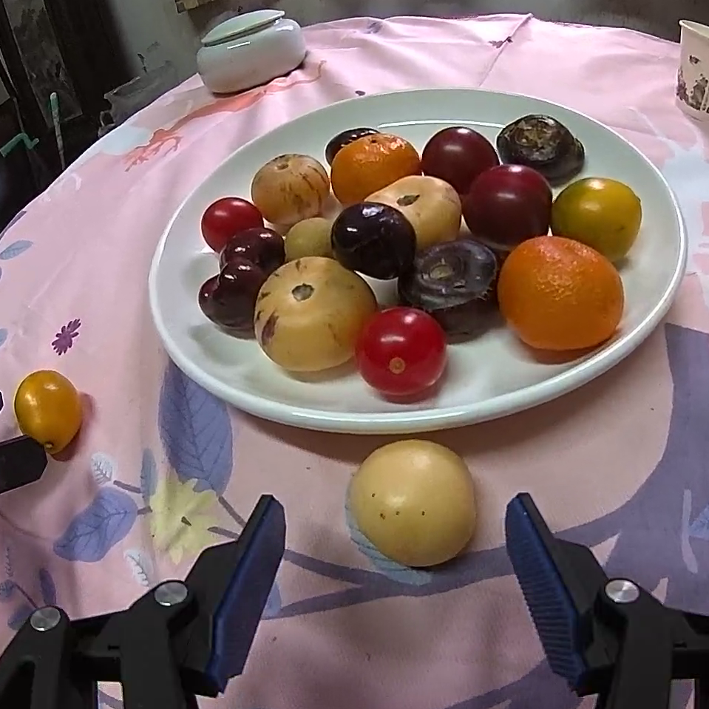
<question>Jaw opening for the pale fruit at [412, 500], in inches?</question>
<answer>Somewhere near 1.4 inches.</answer>
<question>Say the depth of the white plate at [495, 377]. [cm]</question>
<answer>The depth is 16.0 centimetres.</answer>
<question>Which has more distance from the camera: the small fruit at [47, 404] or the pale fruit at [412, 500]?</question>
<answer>The small fruit, by depth.</answer>
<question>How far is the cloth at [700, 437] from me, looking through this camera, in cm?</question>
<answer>14.0 centimetres from the camera.</answer>
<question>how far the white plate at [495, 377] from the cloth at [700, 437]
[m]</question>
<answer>Around 0.082 metres.</answer>
